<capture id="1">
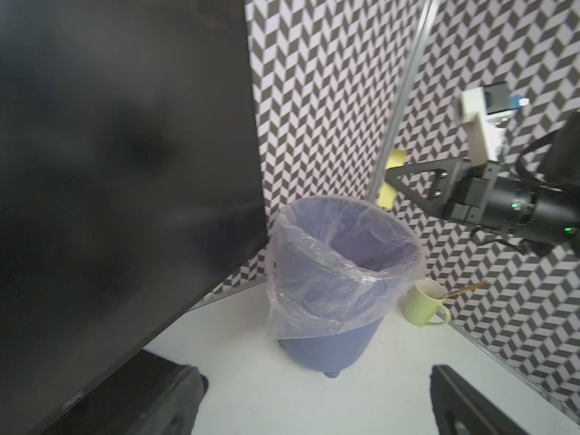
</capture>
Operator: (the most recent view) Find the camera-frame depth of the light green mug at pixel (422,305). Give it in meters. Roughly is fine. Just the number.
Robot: 0.57
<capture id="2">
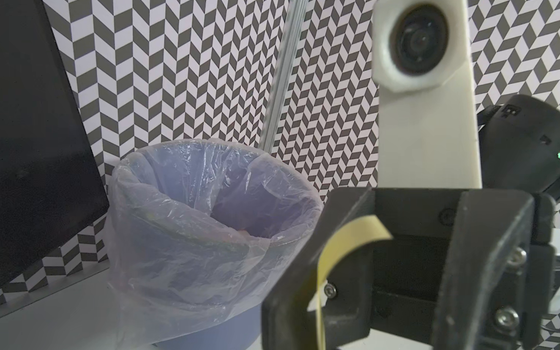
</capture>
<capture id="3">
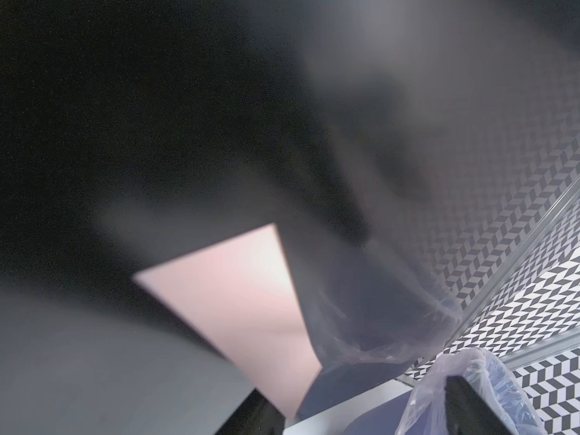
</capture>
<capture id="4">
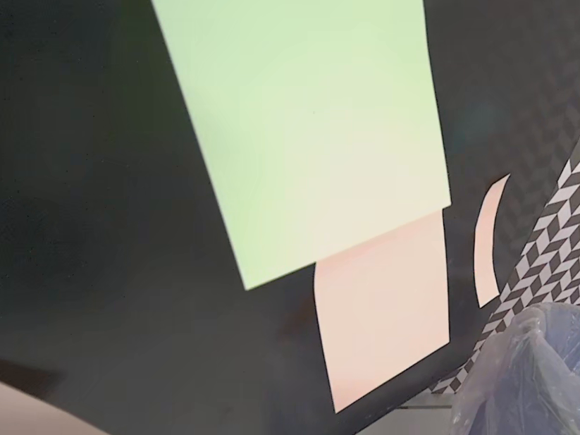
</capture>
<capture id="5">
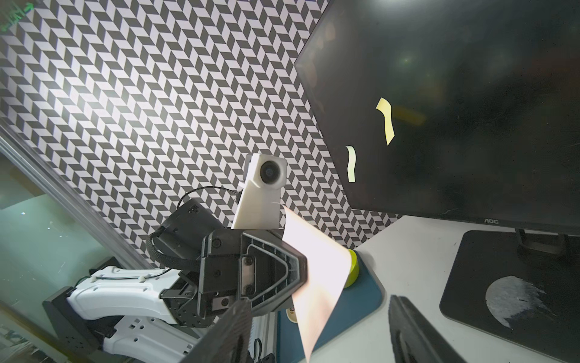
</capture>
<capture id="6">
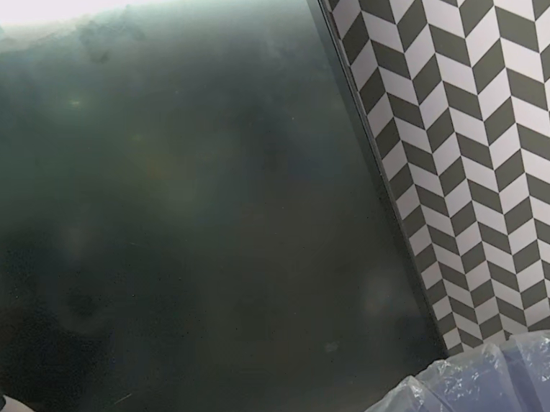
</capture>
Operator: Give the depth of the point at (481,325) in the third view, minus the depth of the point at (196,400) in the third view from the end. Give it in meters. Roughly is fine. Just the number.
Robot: 0.30
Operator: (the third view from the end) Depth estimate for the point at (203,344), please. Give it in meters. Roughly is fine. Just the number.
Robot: 0.15
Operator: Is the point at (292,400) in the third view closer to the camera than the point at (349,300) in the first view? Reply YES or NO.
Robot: YES
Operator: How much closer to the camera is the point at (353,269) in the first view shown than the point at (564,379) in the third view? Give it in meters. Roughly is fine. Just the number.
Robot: 0.20
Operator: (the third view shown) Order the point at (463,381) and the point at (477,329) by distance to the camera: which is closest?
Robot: point at (463,381)
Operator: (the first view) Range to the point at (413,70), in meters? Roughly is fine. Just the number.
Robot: 0.69
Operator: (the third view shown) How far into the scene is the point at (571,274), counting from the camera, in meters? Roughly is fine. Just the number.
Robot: 0.37
